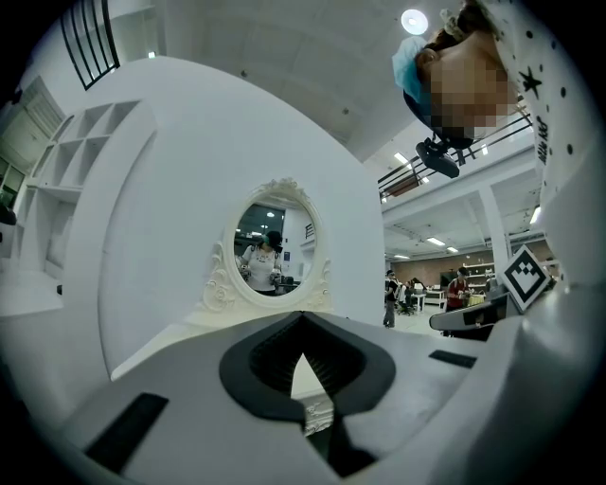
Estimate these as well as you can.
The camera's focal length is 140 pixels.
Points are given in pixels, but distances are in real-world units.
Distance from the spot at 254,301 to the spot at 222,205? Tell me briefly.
About 51.2 centimetres apart.

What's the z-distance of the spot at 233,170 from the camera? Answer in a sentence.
It's 71.9 centimetres away.

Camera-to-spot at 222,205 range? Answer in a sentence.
The depth is 67.1 centimetres.

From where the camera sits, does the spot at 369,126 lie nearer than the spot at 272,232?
No

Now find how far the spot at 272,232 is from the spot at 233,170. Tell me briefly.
Straight line: 42.4 centimetres.

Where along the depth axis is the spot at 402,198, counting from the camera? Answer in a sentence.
I'd say 271.6 centimetres.

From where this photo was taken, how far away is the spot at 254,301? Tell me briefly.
Somewhere near 63.3 centimetres.

